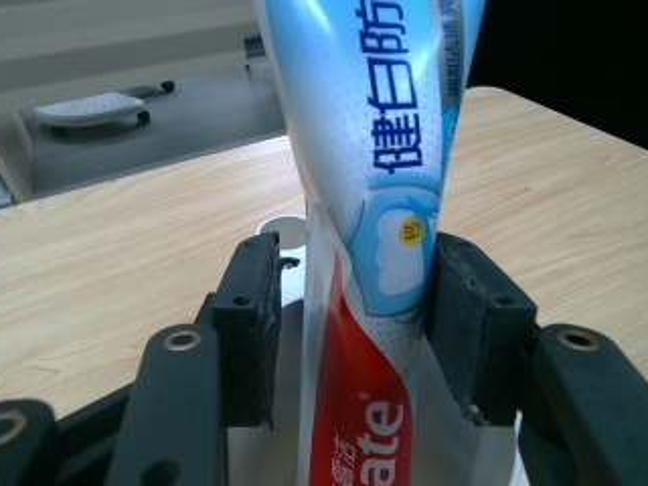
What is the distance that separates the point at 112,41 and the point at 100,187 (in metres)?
1.067

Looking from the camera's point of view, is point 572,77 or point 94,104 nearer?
point 572,77

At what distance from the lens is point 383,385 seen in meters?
0.089

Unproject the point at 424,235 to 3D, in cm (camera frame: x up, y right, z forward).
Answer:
(0.1, 1.9, 8.5)

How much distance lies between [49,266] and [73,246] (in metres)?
0.023

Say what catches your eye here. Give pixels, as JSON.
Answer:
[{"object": "white cup", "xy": [282, 225]}]

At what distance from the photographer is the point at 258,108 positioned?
1.940 meters

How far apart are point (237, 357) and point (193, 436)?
0.97 inches

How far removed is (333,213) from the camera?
0.271 ft

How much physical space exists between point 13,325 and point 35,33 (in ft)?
3.900

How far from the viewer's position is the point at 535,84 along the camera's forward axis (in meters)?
1.108

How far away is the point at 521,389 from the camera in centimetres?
7.4

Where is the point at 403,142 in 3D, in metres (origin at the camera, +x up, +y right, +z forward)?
(0.018, 0.014, 0.080)

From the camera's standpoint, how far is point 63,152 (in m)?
1.661

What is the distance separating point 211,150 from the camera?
164.5cm

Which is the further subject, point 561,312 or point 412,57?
point 561,312

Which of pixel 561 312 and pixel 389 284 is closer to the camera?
pixel 389 284

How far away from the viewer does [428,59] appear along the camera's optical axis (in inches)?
3.11
